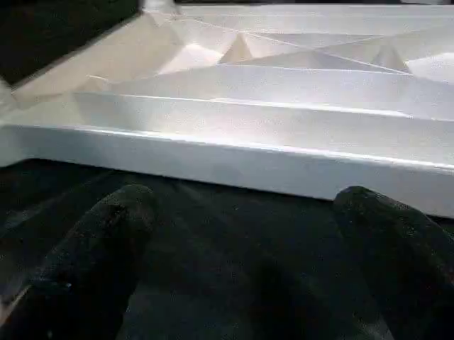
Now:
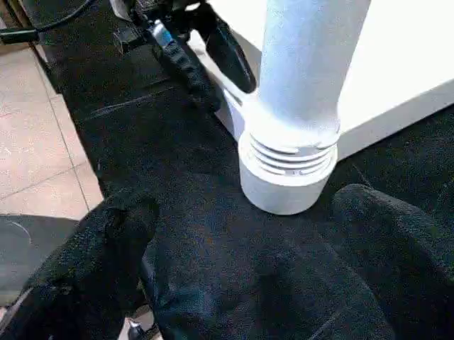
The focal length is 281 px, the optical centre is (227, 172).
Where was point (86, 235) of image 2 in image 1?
on the gripper
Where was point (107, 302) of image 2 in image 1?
on the gripper
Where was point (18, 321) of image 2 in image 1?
on the gripper
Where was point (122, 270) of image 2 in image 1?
on the gripper
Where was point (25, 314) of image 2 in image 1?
on the gripper
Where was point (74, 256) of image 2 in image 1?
on the gripper
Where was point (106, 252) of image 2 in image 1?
on the gripper
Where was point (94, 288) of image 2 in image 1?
on the gripper
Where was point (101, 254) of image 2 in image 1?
on the gripper
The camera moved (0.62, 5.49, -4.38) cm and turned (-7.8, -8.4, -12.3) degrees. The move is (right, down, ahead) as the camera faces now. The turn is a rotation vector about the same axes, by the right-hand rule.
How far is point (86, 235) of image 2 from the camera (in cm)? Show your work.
Match in image 1: it moves with the camera, so can't triangulate
Depth by eye ≈ 6.9 cm
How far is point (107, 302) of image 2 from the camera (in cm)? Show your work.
Match in image 1: it moves with the camera, so can't triangulate
Depth by eye ≈ 6.8 cm
